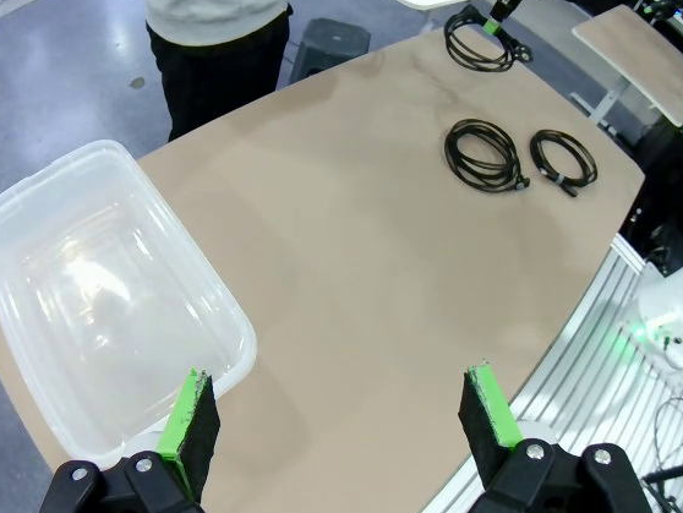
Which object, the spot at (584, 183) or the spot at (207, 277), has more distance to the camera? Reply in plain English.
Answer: Seen from the camera, of the spot at (584, 183) and the spot at (207, 277) the further one is the spot at (584, 183).
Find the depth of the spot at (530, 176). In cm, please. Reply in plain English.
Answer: Relative to the camera, the spot at (530, 176) sits at a depth of 75.2 centimetres.
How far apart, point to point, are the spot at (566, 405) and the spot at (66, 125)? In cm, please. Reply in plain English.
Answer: The actual distance between the spot at (566, 405) and the spot at (66, 125) is close to 212.8 centimetres.
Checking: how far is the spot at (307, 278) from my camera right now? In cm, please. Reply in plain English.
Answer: The depth of the spot at (307, 278) is 56.1 centimetres.
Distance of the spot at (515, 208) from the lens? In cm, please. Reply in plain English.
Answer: The photo places the spot at (515, 208) at a depth of 70.1 centimetres.
